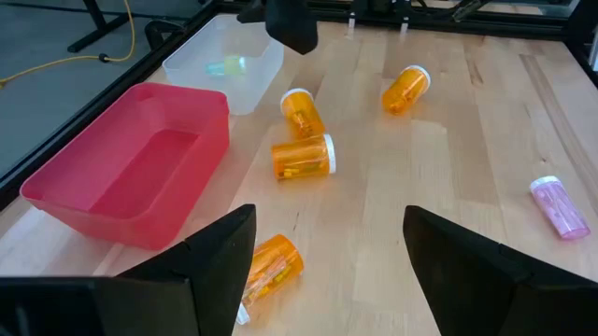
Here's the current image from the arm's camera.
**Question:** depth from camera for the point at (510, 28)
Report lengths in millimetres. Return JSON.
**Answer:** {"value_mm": 619}

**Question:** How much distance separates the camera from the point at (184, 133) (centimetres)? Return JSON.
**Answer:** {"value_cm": 41.1}

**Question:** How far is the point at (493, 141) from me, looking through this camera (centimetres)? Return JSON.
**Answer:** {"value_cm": 40.2}

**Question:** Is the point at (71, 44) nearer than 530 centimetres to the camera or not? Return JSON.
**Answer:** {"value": true}

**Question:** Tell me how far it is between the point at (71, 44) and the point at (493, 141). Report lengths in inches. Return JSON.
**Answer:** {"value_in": 142.7}

